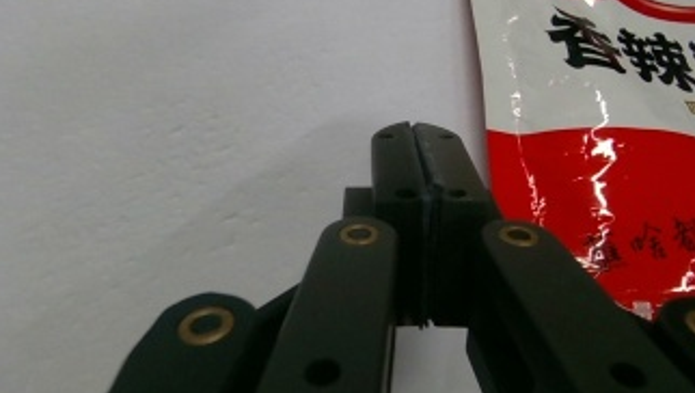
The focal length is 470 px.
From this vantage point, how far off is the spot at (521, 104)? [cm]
The depth is 14.3 cm.
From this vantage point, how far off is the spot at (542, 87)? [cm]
The depth is 14.7 cm.
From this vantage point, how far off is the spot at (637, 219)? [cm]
The depth is 13.4 cm.
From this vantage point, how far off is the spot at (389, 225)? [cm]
The depth is 7.8 cm.
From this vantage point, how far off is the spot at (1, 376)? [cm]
The depth is 10.0 cm.
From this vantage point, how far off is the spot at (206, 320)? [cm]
The depth is 6.3 cm.
